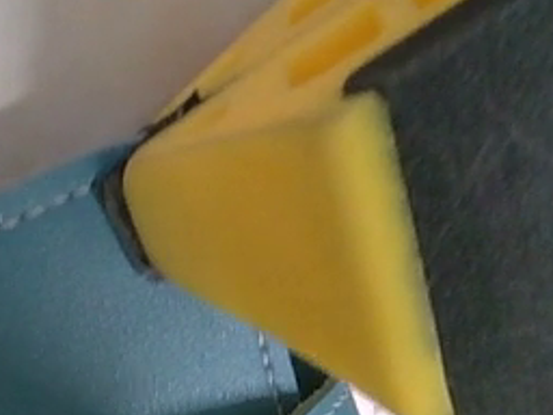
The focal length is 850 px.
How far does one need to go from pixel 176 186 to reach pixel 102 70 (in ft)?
0.08

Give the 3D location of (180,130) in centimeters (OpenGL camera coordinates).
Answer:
(-1.0, 0.8, -9.0)

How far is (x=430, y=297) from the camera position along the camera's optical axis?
0.07 m

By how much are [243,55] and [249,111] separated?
21 millimetres

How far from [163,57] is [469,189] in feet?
0.18

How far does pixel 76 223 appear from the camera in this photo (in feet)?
0.32

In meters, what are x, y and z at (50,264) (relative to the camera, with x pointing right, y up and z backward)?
(-0.026, -0.006, -0.094)

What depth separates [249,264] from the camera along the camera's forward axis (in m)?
0.08

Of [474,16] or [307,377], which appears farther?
[307,377]

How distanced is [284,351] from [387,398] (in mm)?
36

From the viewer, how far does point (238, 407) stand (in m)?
0.11

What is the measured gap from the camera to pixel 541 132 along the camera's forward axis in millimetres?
63

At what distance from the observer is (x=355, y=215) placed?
0.07 m

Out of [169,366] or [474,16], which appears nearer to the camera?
[474,16]

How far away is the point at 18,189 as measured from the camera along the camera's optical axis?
9.2 cm

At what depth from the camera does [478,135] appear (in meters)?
0.06

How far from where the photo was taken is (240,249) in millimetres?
84

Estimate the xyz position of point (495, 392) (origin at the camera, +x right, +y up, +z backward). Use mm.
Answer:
(19, -16, -75)

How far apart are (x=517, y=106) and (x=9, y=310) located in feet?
0.19
